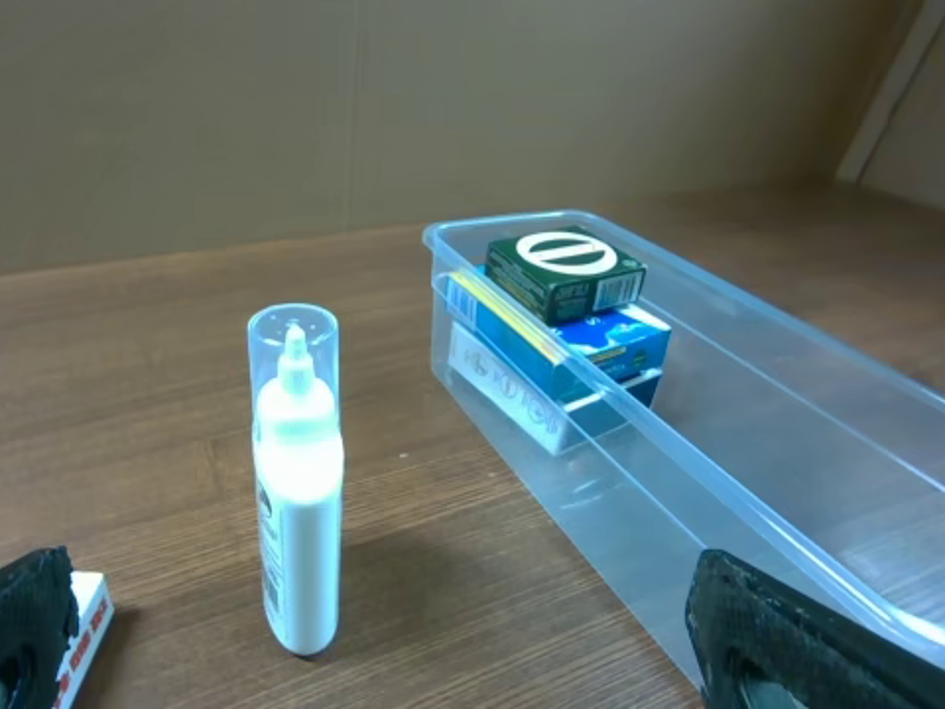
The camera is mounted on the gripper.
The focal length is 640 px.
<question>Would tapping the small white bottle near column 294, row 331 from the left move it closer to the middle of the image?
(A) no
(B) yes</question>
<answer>(B) yes</answer>
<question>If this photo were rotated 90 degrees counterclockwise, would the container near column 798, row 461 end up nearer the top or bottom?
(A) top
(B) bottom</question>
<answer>(A) top</answer>
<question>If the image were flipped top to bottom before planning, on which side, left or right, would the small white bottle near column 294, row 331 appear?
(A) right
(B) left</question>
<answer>(B) left</answer>
